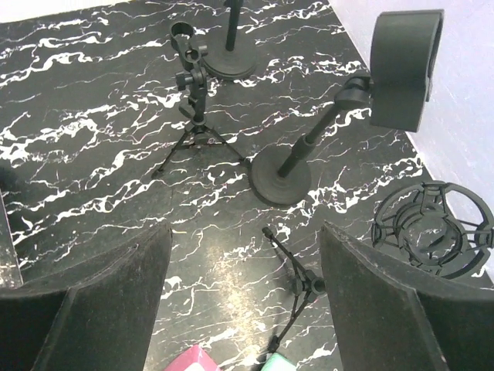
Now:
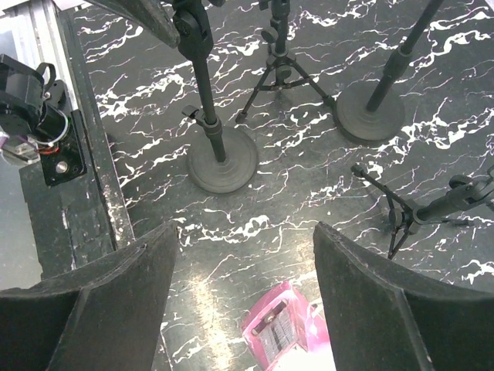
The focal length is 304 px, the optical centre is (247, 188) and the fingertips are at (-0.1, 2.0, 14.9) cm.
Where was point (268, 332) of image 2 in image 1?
out of view
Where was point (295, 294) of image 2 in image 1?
[204, 357]
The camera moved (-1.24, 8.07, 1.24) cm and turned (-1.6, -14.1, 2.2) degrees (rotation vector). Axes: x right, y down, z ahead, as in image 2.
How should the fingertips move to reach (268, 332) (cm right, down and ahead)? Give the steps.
Same point in image 1: out of view, so can't triangulate
Depth: about 32.3 cm
Right of the camera = (x - centre x) * depth / focal length = (268 - 247) * 32.3 / 304 = 2.2 cm
Down from the camera = (y - centre y) * depth / focal length = (332 - 188) * 32.3 / 304 = 15.3 cm
Offset = (right, down, depth) - fingertips = (2.2, 15.3, 32.3) - (-0.1, 2.0, 14.9) = (2.3, 13.3, 17.4) cm
Between the fingers? no
